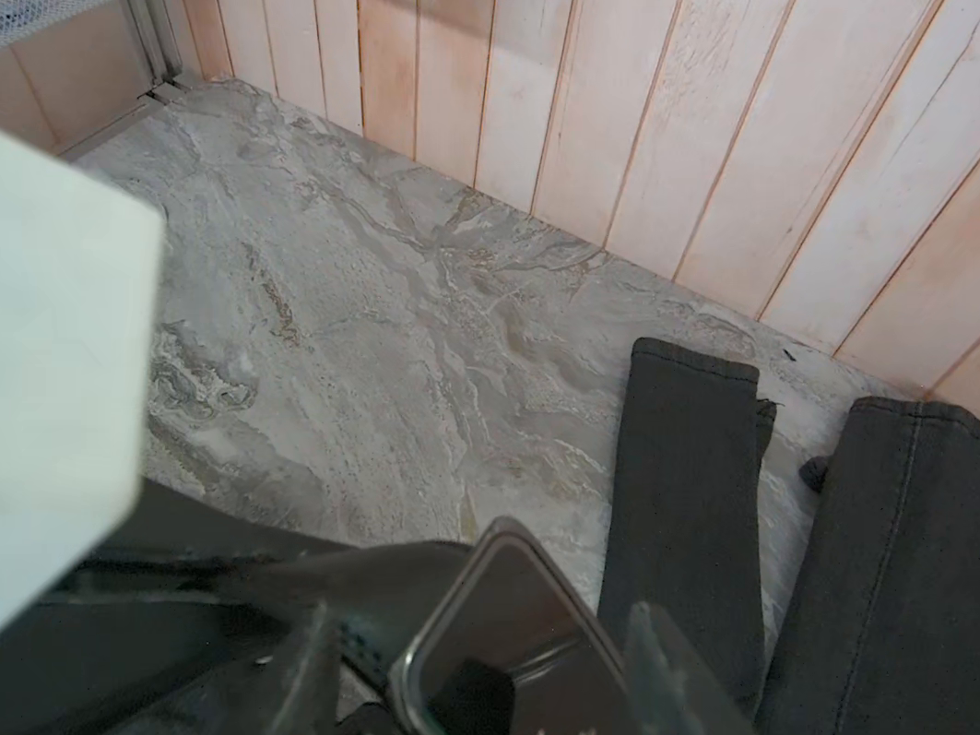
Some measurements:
The horizontal offset in the image from the tool tip to the trousers at (903, 610) is 245 millimetres to the right.
